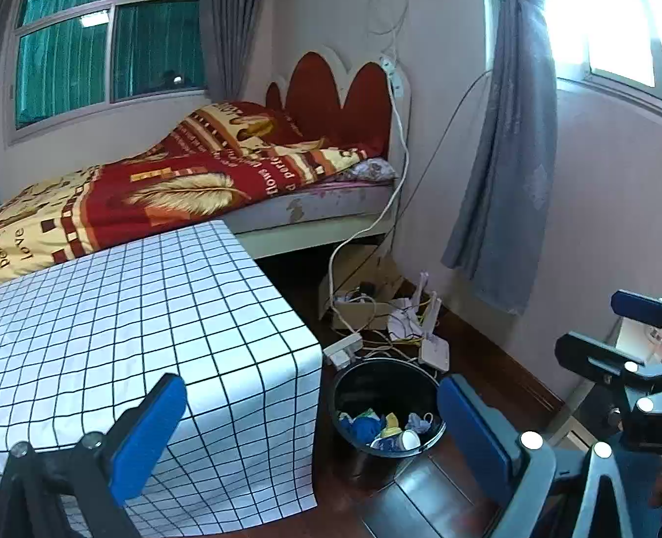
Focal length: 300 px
the camera and the black trash bin at (384, 408) less than 30 centimetres apart? True or false?
false
distance the point at (522, 481) and the checked counter at (97, 329)
Reply in plain English.
Measured in 3D, the distance from the point at (522, 481) to the checked counter at (97, 329) is 50.9 centimetres.
Determine whether the point at (522, 481) or the checked counter at (97, 329) is closer to the camera. Reply in plain English.
Of the point at (522, 481) and the checked counter at (97, 329), the shallower in depth is the point at (522, 481).
Work out how far the point at (289, 73) is from the camera's viewpoint. Reply in plain English.
Measured from the camera, the point at (289, 73) is 168.9 centimetres away.
Would the point at (371, 188) be farther from the viewpoint than the point at (212, 95)? True or false?
false
Given the point at (131, 82) and the point at (445, 147), return the one closer to the camera. Reply in plain English.
The nearer to the camera, of the point at (131, 82) and the point at (445, 147), is the point at (445, 147).
